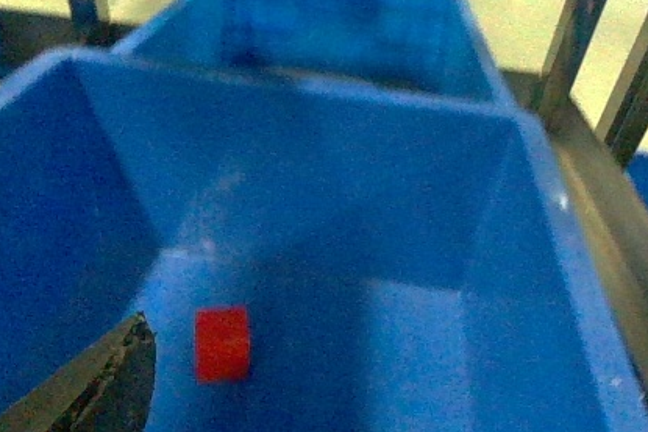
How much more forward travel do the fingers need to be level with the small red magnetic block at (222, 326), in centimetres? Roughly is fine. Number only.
25
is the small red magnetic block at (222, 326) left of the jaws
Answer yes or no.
yes
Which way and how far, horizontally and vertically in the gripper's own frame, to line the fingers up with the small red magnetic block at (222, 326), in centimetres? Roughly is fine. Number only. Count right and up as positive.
-11, -22
